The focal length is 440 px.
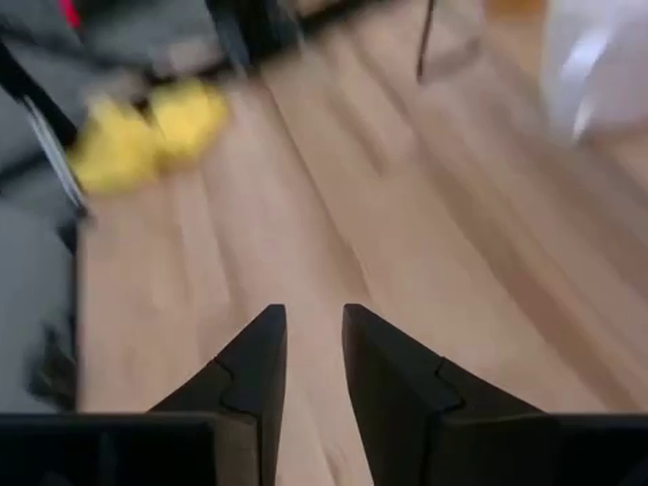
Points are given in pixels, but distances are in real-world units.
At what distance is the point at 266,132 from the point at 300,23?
222 millimetres

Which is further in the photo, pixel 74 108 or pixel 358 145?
pixel 74 108

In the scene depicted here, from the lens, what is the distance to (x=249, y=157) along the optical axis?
60.3cm

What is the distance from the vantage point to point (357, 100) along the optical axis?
611 mm

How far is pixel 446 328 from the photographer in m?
0.406

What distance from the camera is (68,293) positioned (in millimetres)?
545

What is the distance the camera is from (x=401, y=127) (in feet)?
1.841

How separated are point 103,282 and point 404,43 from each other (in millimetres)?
541

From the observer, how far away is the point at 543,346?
379 mm

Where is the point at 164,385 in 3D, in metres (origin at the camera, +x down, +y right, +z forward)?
(0.149, -0.168, 0.441)

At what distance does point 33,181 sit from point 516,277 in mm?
758

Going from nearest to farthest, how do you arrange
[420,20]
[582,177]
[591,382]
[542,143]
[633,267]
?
[591,382] < [633,267] < [582,177] < [542,143] < [420,20]

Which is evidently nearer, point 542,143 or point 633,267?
point 633,267

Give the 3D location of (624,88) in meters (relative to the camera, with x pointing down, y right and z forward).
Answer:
(-0.091, 0.176, 0.277)

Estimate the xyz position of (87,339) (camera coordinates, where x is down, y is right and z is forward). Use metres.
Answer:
(0.116, -0.285, 0.497)

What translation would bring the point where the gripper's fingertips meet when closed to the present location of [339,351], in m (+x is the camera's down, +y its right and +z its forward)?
(0.084, 0.014, 0.308)

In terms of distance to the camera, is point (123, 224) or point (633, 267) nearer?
point (633, 267)

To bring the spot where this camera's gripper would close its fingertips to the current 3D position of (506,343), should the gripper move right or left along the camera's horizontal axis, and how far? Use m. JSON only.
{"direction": "right", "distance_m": 0.155}

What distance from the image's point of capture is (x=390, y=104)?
59.0 centimetres

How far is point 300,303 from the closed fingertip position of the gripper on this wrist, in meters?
0.351

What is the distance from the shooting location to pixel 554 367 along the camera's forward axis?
368mm

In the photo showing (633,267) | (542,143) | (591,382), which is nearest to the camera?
(591,382)

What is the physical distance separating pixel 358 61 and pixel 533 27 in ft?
0.758

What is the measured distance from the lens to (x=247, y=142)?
0.623 metres

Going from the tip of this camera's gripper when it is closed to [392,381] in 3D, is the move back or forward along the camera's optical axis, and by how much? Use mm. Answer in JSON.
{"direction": "back", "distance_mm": 33}

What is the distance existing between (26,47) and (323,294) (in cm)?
55.3

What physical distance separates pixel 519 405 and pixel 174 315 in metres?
0.470
